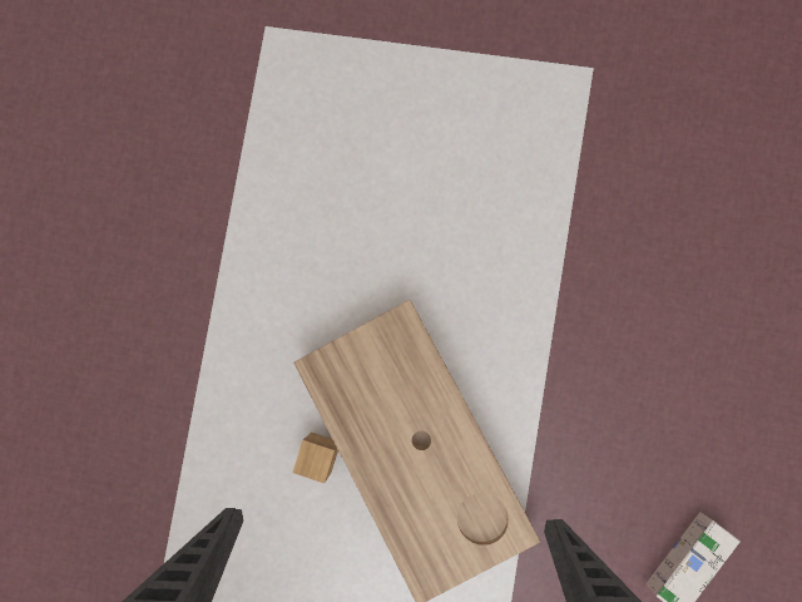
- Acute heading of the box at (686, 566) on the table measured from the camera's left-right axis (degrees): 52
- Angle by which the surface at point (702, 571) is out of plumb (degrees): 90
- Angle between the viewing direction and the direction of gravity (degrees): 5
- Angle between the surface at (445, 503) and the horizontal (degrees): 0
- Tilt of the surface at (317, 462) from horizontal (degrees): 0
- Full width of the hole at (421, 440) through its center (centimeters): 1.5
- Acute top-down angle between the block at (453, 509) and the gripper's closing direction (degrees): 60
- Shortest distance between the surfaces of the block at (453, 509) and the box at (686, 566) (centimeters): 9.9
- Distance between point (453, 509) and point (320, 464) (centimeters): 10.7
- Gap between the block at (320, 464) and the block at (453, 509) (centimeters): 0.4
